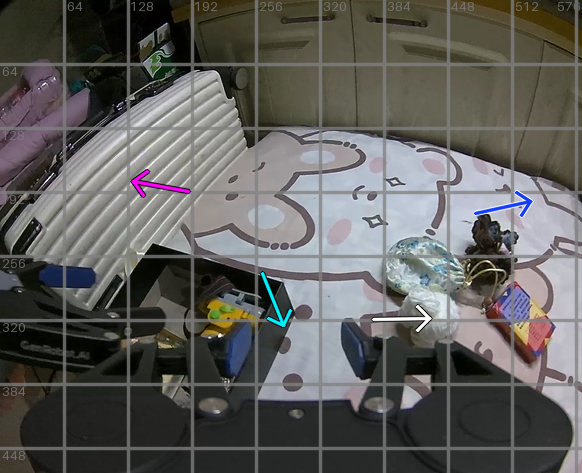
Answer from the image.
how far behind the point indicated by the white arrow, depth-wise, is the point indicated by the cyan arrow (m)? Around 0.052 m.
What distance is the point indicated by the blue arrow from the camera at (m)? Around 0.370 m.
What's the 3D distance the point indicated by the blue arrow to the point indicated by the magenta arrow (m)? Around 0.666 m.
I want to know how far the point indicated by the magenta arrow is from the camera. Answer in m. Around 0.370 m.
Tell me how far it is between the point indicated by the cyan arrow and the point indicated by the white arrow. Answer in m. Around 0.152 m.
